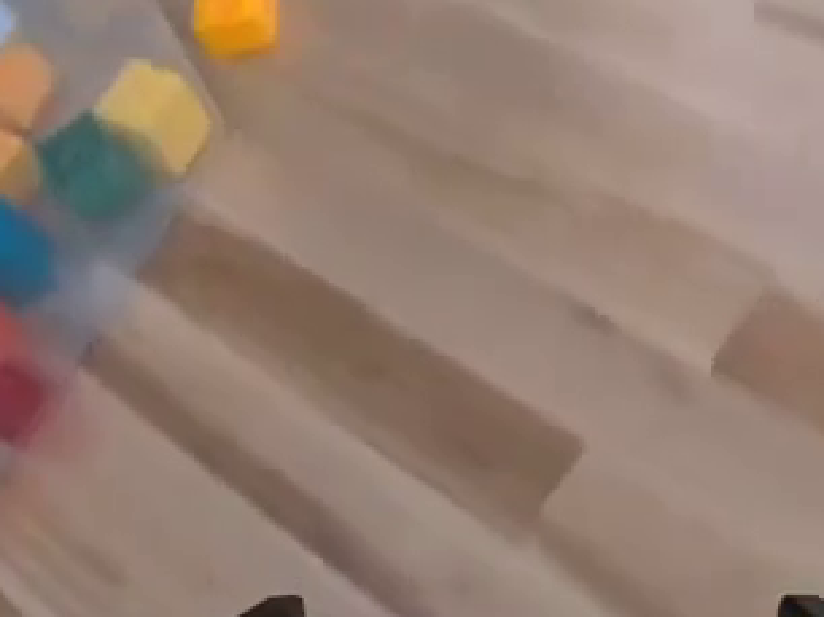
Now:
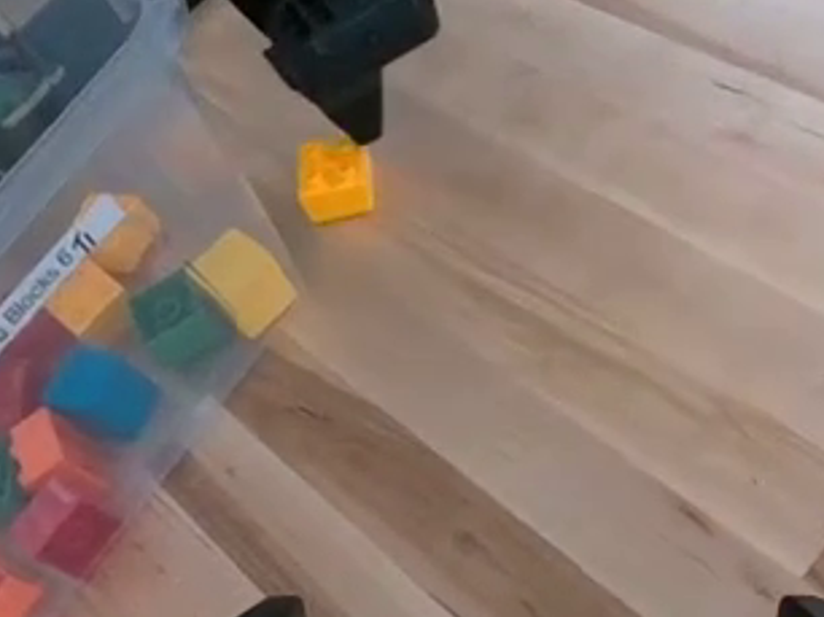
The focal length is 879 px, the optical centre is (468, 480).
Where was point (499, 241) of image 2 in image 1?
[393, 75]
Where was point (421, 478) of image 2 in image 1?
[333, 317]
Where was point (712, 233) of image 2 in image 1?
[605, 44]
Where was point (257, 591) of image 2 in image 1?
[180, 445]
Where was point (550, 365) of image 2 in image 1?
[452, 193]
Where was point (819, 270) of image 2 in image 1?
[712, 71]
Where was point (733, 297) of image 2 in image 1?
[629, 107]
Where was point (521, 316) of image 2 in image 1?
[420, 148]
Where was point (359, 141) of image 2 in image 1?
out of view
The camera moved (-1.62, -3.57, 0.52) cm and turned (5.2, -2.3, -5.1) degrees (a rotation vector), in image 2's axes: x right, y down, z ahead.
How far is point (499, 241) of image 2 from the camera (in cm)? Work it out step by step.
In image 1: (393, 75)
Lens distortion: small
With the camera's turn undone = (393, 75) rotated by (-5.2, 2.3, 5.1) degrees = (462, 165)
Parallax in y = 165 - 241 = -76 px
Pixels from centre = 165 - 480 = -315 px
Depth = (focal length · move down - pixels from centre · move ahead) / parallax = (879 · (-3.57) - (-315) · 0.52) / (-76) = (-3138.03 - (-163.8)) / (-76) = -2974.23 / (-76) = 39.1 cm
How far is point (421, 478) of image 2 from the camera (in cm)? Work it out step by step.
In image 1: (333, 317)
Lens distortion: small
With the camera's turn undone = (333, 317) rotated by (-5.2, 2.3, 5.1) degrees = (382, 389)
Parallax in y = 389 - 478 = -89 px
Pixels from centre = 389 - 480 = -91 px
Depth = (focal length · move down - pixels from centre · move ahead) / parallax = (879 · (-3.57) - (-91) · 0.52) / (-89) = (-3138.03 - (-47.32)) / (-89) = -3090.71 / (-89) = 34.7 cm
